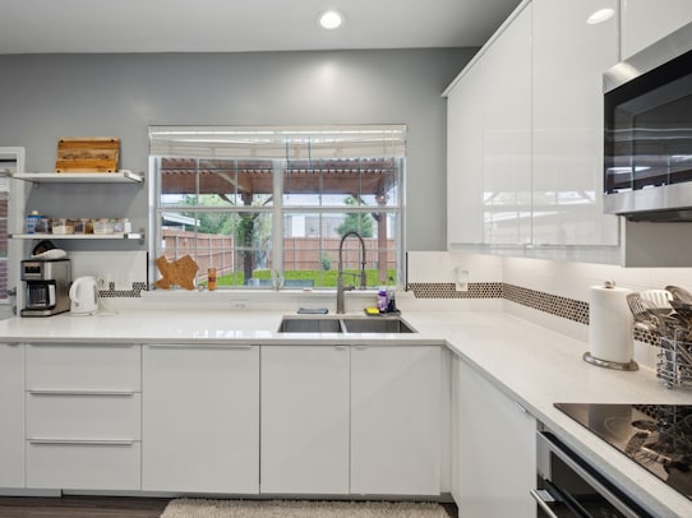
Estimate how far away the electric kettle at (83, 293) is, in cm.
242.0
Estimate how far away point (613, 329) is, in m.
1.383
